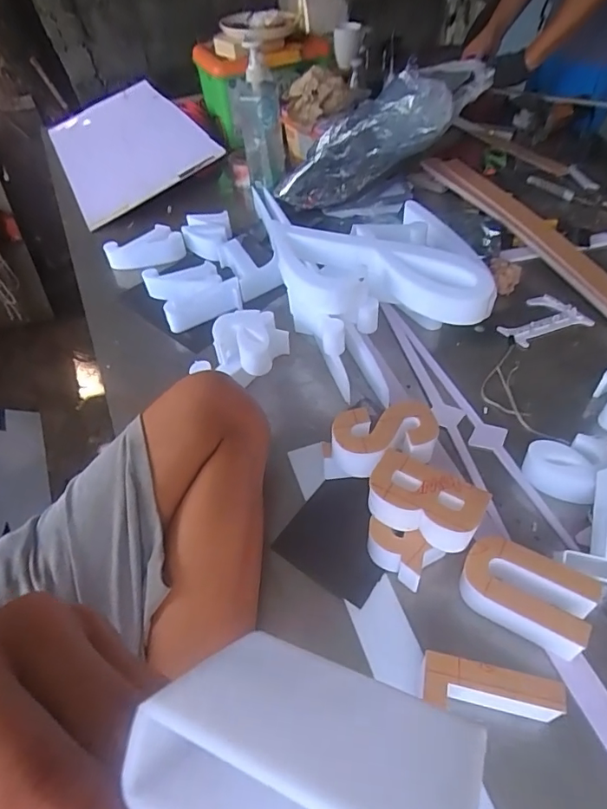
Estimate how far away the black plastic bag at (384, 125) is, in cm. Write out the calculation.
Opposite edges: (291, 207), (479, 62)
True span ≈ 43.6 cm
Span in the image = √((479 - 291)² + (207 - 62)²) = 237 px
Focal length ≈ 500 px
Depth = focal length · true span / span in the image = 500 · 43.6 / 237 = 92.0 cm
